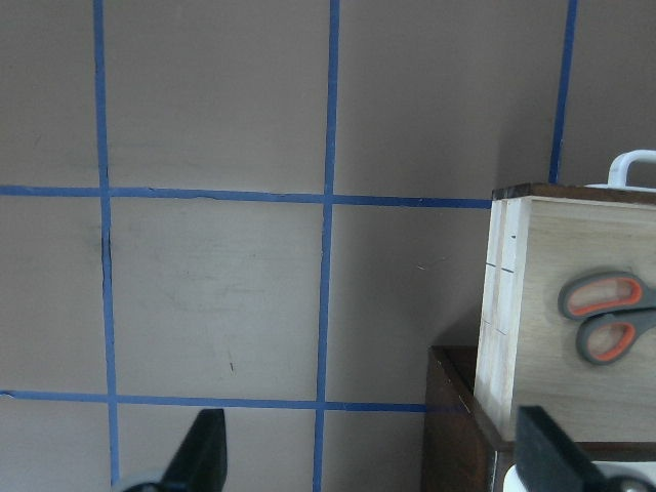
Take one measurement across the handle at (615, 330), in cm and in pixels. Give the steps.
Physical size ~ 3.8 cm
Endpoints: (614, 314), (619, 358)
Size in the image = sqrt((619 - 614)**2 + (358 - 314)**2) = 44 px
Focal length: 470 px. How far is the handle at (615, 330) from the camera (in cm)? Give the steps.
Depth = focal length * physical size / size in the image = 470 * 3.8 / 44 = 40.6 cm
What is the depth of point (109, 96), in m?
0.50
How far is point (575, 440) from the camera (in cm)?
41.7
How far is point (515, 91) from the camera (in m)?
0.50
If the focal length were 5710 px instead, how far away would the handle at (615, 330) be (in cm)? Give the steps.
Depth = focal length * physical size / size in the image = 5710 * 3.8 / 44 = 493.1 cm
